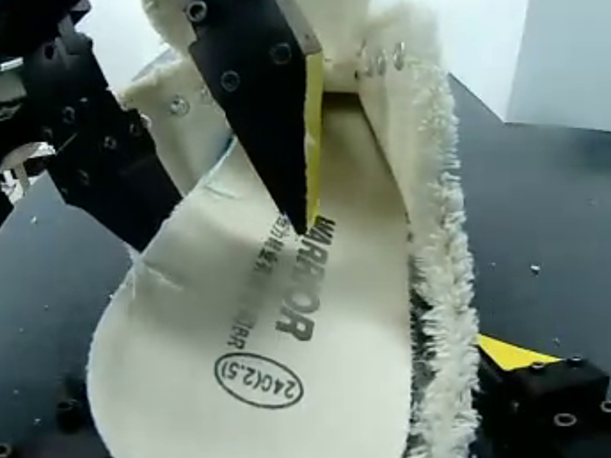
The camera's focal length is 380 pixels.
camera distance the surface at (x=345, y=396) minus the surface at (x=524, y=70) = -18 cm
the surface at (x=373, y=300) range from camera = 9 cm
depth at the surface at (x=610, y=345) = 12 cm
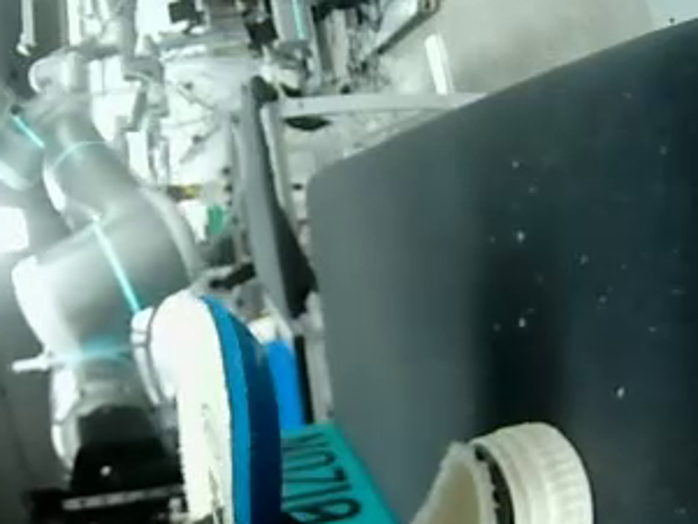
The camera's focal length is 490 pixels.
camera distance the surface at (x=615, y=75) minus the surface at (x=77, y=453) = -13 cm
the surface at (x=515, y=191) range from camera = 22 cm
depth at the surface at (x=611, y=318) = 17 cm
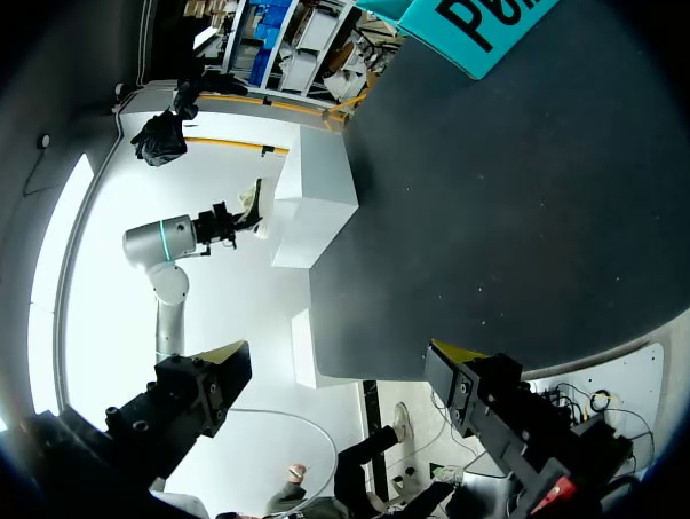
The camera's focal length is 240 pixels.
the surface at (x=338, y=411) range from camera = 153 cm
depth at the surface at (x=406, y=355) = 38 cm
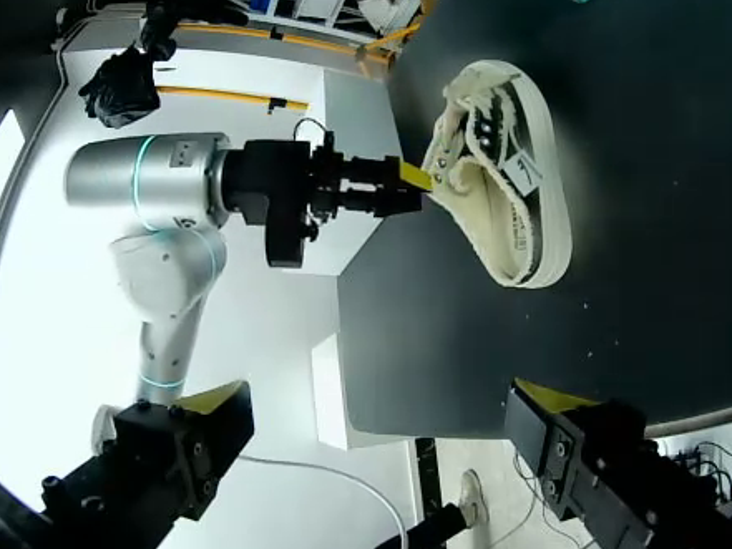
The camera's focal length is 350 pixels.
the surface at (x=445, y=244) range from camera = 46 cm
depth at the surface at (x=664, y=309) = 18 cm
